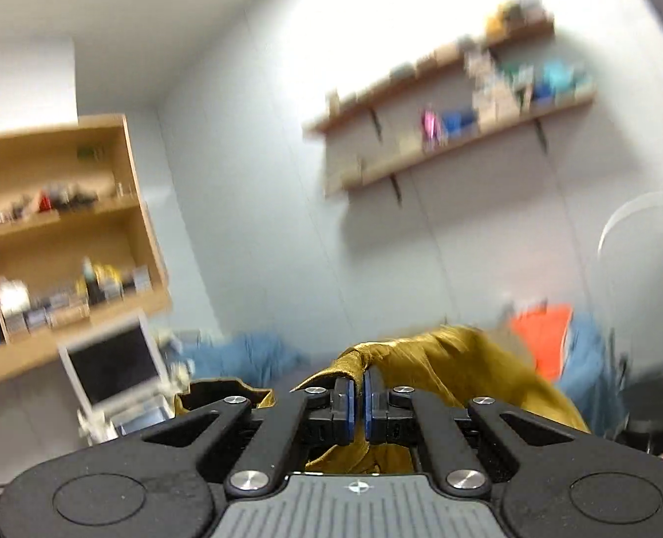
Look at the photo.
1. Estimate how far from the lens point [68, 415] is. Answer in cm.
It's 113cm away.
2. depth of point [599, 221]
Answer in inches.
Estimated at 42in.
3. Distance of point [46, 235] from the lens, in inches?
44in from the camera.
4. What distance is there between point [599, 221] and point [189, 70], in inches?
I'd say 102in.
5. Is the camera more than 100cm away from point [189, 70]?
yes
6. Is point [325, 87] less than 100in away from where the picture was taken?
yes
